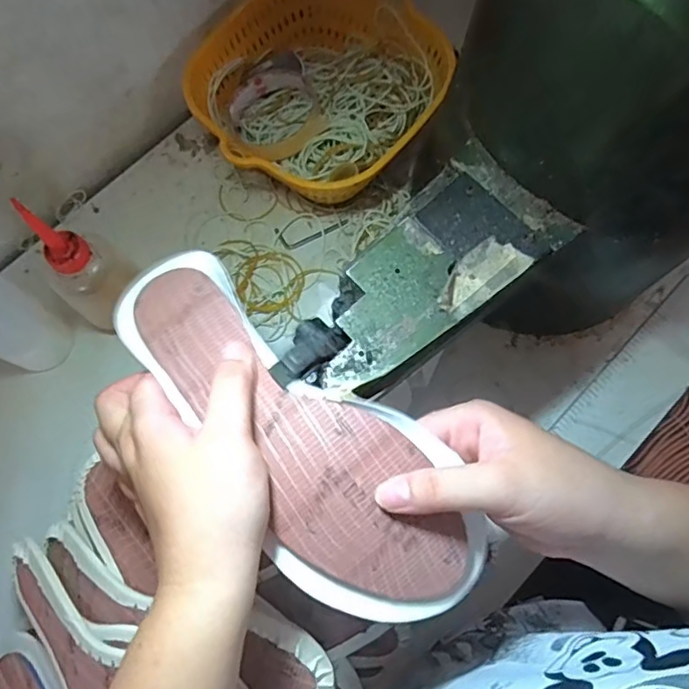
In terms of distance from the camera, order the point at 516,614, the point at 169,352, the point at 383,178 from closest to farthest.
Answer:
the point at 169,352
the point at 516,614
the point at 383,178

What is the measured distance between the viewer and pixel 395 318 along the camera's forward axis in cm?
31.6

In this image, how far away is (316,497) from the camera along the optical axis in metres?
0.28

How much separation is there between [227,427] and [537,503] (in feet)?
0.49

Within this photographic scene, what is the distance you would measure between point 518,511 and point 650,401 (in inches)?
11.30

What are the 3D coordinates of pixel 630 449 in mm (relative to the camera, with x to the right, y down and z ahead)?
(243, 89, 473)

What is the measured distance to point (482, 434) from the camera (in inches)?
11.34

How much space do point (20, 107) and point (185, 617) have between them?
1.314 ft

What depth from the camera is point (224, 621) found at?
0.24 m

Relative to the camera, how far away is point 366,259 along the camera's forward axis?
1.070 ft

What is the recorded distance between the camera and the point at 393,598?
11.39 inches

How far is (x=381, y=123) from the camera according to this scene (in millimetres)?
487

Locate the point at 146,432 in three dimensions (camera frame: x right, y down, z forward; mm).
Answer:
(-98, 44, 276)

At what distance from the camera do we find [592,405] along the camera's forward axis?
484 millimetres

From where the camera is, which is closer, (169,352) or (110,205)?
(169,352)

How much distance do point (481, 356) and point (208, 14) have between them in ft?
1.29

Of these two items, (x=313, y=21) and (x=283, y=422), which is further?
(x=313, y=21)

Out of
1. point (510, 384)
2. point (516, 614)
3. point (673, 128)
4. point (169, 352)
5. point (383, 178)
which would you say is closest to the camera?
point (673, 128)

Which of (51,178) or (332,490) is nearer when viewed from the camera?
(332,490)

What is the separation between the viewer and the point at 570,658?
29.9 cm

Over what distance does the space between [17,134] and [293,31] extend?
0.890 feet

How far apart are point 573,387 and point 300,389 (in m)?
0.29

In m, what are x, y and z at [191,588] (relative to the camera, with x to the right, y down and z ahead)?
(-0.067, 0.107, 0.244)
